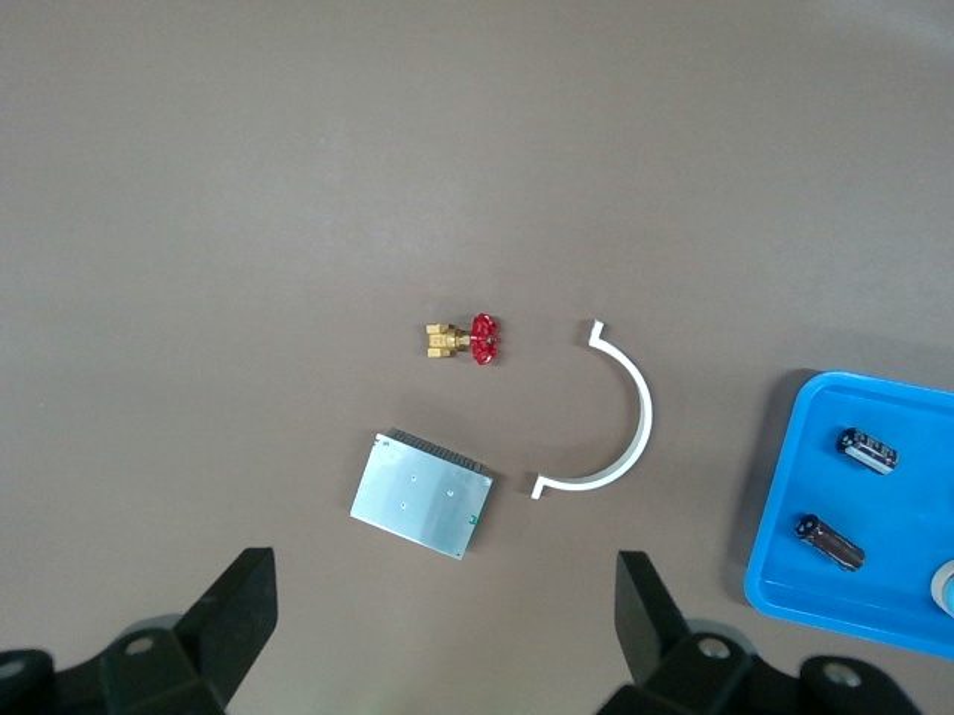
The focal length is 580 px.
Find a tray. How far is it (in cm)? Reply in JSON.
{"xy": [896, 514], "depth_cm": 59.5}
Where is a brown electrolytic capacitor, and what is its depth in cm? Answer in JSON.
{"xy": [813, 529], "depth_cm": 58.2}
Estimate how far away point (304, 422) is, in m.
0.651
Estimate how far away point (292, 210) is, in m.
0.622
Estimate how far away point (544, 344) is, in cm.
61.2
